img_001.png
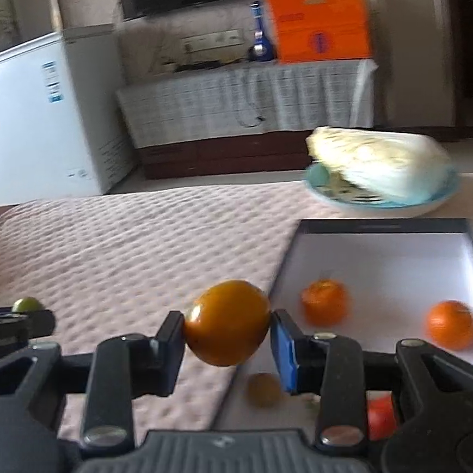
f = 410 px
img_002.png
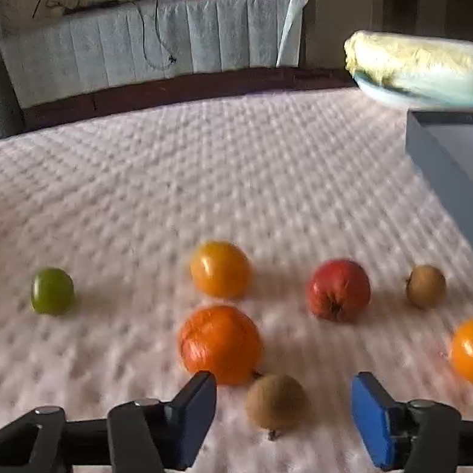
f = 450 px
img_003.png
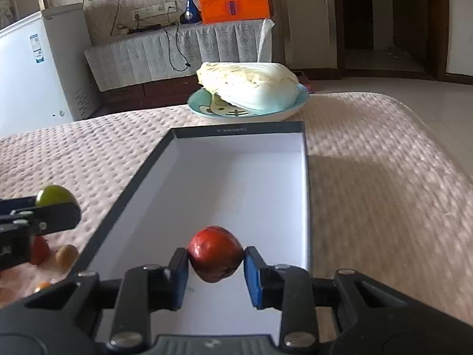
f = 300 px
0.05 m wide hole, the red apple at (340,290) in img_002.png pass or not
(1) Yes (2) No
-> 1
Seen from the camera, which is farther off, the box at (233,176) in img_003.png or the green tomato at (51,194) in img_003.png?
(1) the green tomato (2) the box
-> 2
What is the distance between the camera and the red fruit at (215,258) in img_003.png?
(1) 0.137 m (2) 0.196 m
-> 1
